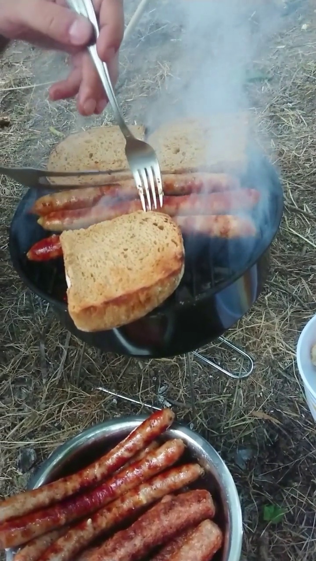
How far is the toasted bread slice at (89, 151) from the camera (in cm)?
56.9
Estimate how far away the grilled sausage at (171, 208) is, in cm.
46.3
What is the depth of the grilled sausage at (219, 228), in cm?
44.0
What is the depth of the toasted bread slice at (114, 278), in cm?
40.9
